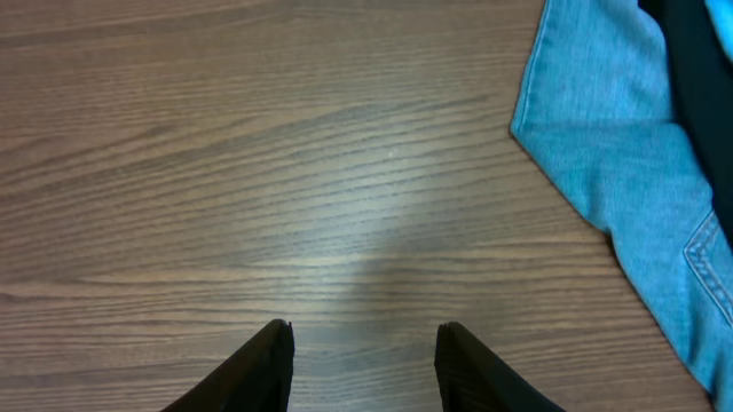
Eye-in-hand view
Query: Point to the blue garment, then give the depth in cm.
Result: x=606, y=160, 27.4 centimetres
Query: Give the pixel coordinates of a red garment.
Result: I can't spot any red garment.
